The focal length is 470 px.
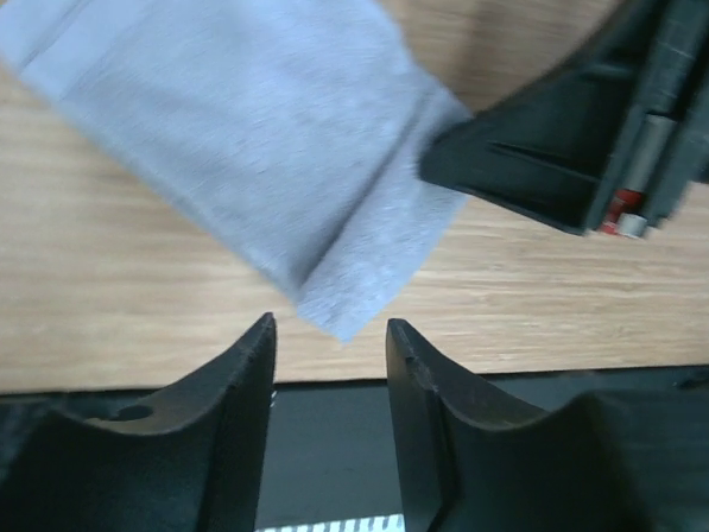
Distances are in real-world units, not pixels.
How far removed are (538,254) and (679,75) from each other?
5.97 inches

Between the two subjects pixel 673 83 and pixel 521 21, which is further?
pixel 521 21

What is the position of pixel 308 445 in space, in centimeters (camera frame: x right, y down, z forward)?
(-2.9, 11.3, 28.9)

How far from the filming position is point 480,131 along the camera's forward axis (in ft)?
0.669

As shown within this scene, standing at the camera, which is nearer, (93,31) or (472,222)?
(93,31)

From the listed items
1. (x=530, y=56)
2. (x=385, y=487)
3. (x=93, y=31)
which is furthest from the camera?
(x=385, y=487)

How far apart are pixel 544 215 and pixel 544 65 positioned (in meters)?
0.107

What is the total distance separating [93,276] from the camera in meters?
0.226

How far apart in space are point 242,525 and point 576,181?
0.583 ft

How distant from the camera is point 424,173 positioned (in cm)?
22.4

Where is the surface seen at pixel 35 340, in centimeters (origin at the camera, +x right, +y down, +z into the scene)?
(-16.0, 3.7, 22.7)

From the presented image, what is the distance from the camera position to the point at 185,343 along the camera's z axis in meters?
0.250

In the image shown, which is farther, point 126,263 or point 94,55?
point 126,263

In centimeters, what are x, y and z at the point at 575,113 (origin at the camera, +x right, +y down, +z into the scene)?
(8.7, -6.0, 18.5)

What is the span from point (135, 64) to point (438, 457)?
20.9cm

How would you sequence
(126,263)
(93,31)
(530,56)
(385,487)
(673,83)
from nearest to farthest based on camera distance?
(673,83) → (93,31) → (126,263) → (530,56) → (385,487)

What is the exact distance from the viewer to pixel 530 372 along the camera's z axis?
32.7 cm

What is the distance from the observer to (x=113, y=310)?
0.766ft

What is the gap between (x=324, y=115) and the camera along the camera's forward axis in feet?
0.763

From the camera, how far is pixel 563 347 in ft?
1.073

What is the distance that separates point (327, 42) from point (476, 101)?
8.6cm

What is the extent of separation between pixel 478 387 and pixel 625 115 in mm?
133

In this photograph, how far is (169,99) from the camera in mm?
211
